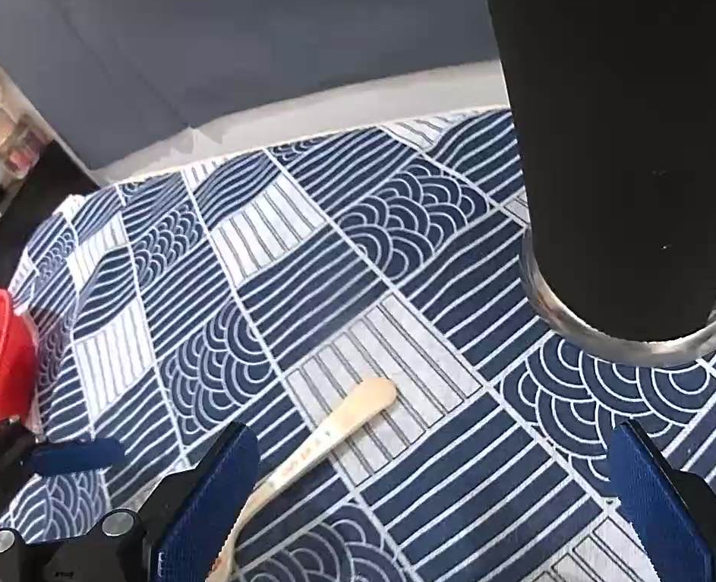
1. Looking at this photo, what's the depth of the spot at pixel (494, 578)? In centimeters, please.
14.9 centimeters
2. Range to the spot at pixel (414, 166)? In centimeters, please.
29.1 centimeters
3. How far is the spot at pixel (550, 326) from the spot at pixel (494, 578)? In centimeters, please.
11.3 centimeters
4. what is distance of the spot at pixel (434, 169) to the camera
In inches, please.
11.1 inches
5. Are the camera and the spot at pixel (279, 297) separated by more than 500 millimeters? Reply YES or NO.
NO
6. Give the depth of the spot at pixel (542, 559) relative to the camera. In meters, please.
0.146 meters
